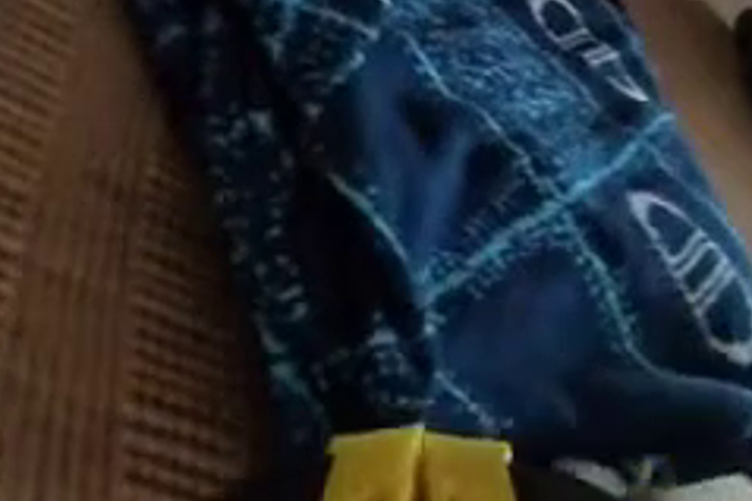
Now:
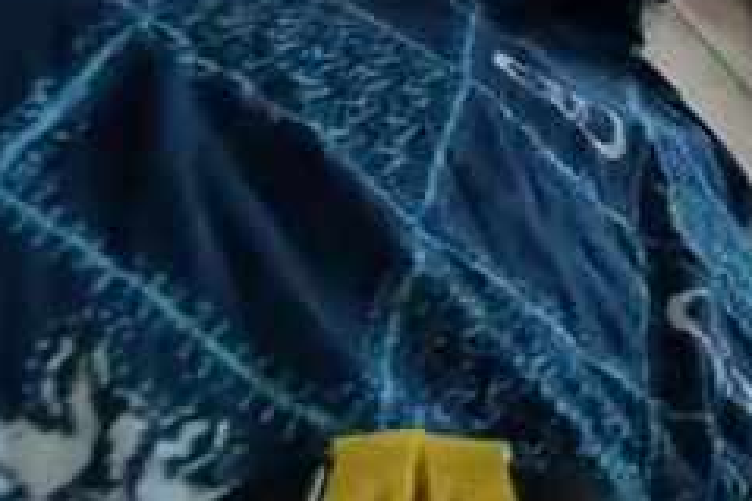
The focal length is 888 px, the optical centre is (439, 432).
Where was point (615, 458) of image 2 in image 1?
out of view
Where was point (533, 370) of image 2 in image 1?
out of view
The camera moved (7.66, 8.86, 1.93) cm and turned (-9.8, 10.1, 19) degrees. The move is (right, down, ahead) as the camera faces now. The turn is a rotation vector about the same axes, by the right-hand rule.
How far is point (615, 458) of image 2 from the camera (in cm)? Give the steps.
Match in image 1: out of view, so can't triangulate
Depth ~ 30.8 cm
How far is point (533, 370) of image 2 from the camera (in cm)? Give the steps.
Match in image 1: out of view, so can't triangulate
Depth ~ 29.3 cm
